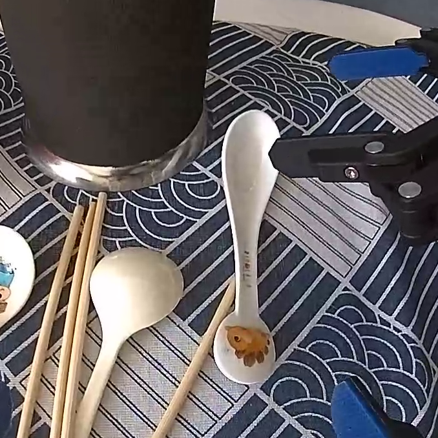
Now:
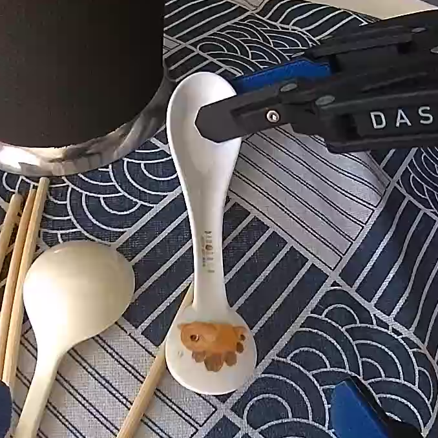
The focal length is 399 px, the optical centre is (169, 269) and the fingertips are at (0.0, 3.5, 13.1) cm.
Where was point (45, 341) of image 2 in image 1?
[109, 330]
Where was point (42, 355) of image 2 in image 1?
[106, 341]
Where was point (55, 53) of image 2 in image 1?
[123, 87]
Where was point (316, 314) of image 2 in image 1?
[330, 313]
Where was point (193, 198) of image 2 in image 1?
[236, 220]
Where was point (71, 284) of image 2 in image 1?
[130, 283]
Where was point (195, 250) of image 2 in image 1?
[237, 265]
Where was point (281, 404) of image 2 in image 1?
[301, 385]
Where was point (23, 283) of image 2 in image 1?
[89, 282]
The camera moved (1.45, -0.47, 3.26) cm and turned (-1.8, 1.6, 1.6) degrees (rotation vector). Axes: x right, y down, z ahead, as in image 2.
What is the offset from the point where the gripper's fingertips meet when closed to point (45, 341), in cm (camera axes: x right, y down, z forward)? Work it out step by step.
Same point in image 1: (109, 330)
Lens distortion: too large to triangulate
Depth ≈ 13.5 cm
Right of the camera ≈ -4.4 cm
Down from the camera ≈ 2.6 cm
From the fingertips = (right, down, depth) - fingertips = (-4.4, 2.6, 13.5) - (0.0, 3.5, 13.1) = (-4.4, -0.9, 0.4) cm
Is that point where the fingertips would close? maybe
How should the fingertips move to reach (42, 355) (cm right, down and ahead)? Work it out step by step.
Same point in image 1: (106, 341)
Lens distortion: too large to triangulate
Depth ≈ 13.4 cm
Right of the camera ≈ -4.5 cm
Down from the camera ≈ 3.1 cm
From the fingertips = (right, down, depth) - fingertips = (-4.5, 3.1, 13.4) - (0.0, 3.5, 13.1) = (-4.5, -0.4, 0.3) cm
Is that point where the fingertips would close? maybe
